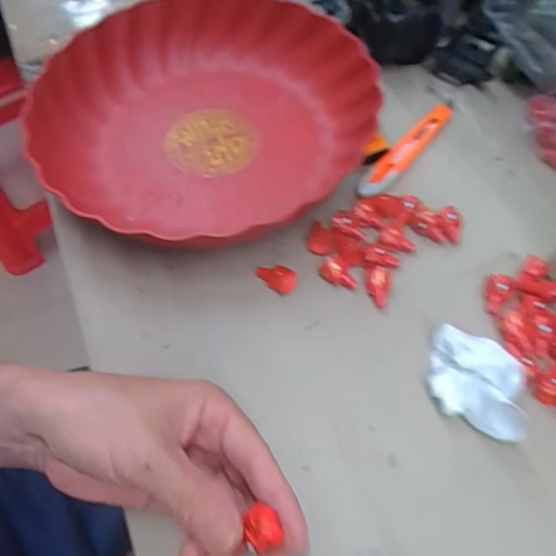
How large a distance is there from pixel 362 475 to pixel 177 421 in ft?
0.36

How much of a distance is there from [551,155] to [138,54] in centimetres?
34.3

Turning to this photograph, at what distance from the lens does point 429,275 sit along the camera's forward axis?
1.072 feet

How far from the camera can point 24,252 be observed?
3.560 feet

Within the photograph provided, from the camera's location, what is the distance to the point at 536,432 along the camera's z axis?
0.27 metres

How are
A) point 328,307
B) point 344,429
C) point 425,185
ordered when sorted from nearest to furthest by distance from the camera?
1. point 344,429
2. point 328,307
3. point 425,185

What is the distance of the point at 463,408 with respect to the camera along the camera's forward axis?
0.26 meters

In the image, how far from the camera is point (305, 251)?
331 millimetres

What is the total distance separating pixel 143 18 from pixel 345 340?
30.9cm

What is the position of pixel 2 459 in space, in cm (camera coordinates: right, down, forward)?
(-13.3, 8.8, 23.2)

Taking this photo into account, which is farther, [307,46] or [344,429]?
[307,46]

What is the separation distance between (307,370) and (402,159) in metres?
0.18

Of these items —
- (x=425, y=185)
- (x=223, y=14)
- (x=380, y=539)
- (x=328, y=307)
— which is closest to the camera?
(x=380, y=539)

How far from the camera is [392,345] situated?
0.30 meters

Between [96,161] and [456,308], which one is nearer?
[456,308]

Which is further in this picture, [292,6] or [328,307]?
[292,6]

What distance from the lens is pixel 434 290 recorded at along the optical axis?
32.2 cm

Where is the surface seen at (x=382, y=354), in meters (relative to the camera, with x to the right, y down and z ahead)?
(0.065, 0.048, 0.298)

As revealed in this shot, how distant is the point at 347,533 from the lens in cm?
24.8

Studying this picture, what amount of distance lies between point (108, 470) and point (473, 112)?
37.7 cm

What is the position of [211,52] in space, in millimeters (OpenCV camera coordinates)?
(-57, -196, 417)

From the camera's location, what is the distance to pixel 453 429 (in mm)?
271

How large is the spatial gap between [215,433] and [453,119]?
12.42 inches
